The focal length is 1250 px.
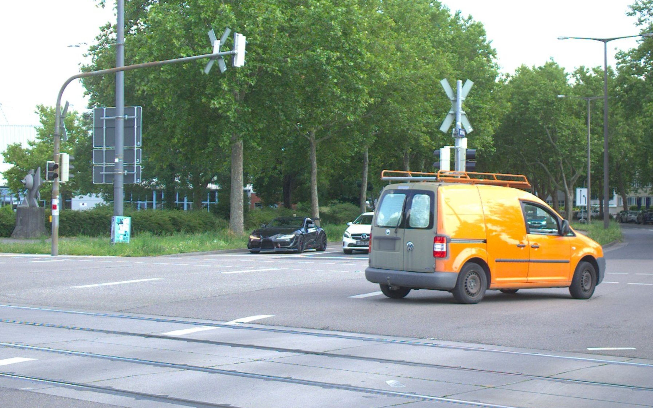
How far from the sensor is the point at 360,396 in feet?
32.3

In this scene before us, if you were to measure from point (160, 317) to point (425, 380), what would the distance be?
21.0 feet

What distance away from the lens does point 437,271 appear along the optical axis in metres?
17.8

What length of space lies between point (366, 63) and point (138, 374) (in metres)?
38.2

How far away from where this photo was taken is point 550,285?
1923cm

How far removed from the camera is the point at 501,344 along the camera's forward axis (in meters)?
13.8

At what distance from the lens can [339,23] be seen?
46050mm

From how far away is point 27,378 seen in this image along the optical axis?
1073 cm

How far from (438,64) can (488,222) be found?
156 feet

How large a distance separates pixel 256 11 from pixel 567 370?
114 ft

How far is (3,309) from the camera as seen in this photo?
17.5 metres

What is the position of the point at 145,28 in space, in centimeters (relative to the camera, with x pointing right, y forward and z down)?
(-751, 5192, -723)

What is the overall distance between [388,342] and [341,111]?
46856 mm

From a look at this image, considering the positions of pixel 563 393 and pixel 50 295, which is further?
pixel 50 295

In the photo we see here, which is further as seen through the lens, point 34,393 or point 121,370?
point 121,370

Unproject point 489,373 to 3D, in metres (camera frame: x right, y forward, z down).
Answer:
(1.50, 11.45, 1.55)

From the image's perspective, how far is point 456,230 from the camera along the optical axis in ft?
59.0

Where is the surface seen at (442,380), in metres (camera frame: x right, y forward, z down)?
(1.01, 10.93, 1.54)

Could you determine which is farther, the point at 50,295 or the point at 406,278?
the point at 50,295

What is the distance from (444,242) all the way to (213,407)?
9090 mm

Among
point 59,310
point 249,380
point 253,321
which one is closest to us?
point 249,380

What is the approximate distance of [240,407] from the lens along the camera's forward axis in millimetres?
9352

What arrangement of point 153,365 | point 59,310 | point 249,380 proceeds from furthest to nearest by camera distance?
1. point 59,310
2. point 153,365
3. point 249,380
